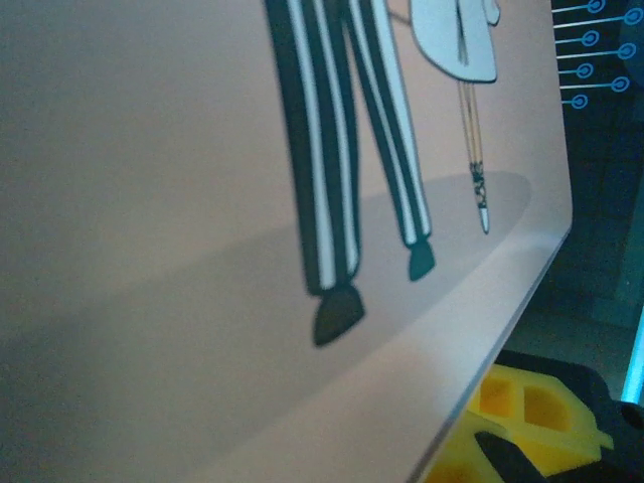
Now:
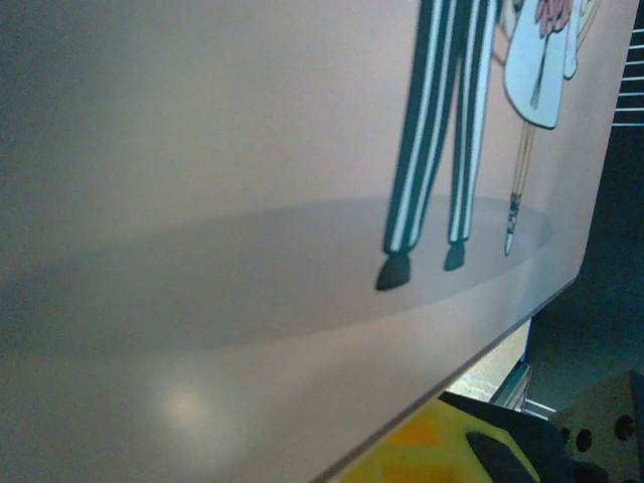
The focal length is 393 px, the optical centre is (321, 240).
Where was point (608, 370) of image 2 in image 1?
[546, 338]
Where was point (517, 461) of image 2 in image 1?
on the gripper
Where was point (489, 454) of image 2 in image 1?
on the gripper
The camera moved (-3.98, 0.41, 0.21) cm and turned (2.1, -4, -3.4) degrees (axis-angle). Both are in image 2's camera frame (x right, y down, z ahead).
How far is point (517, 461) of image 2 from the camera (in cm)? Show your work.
Match in image 1: it moves with the camera, so can't triangulate
Estimated depth ≈ 5.6 cm
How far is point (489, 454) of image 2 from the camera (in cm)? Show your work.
Match in image 1: it moves with the camera, so can't triangulate
Estimated depth ≈ 5.6 cm
